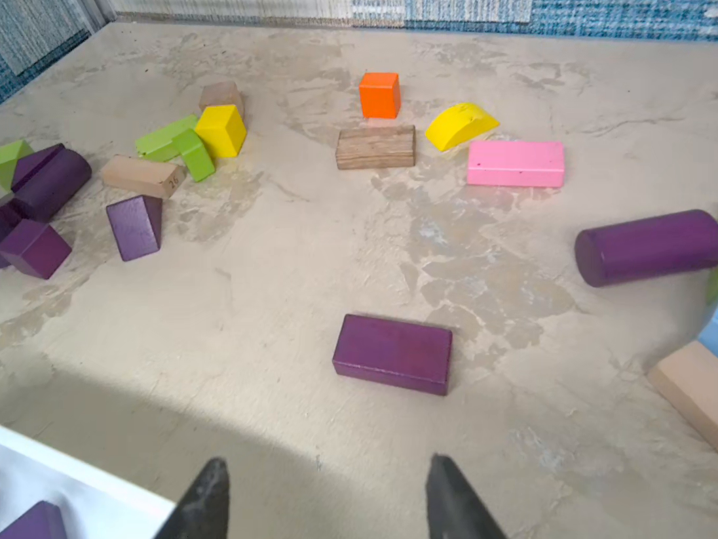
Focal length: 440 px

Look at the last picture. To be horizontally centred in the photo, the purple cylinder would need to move left.
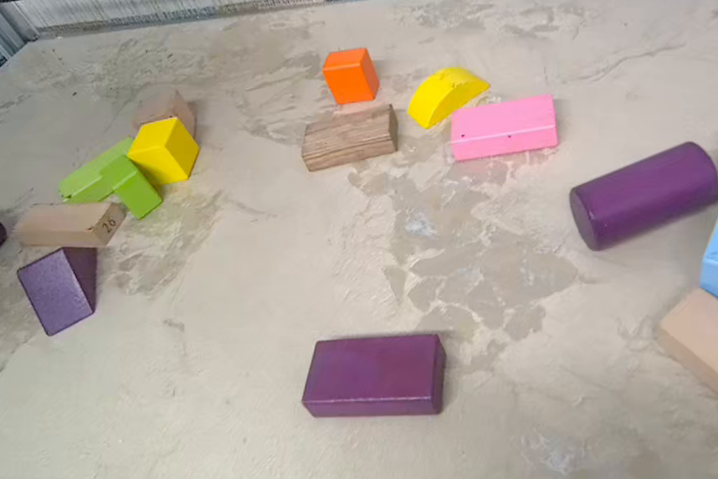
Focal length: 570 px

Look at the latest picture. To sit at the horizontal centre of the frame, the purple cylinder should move left.
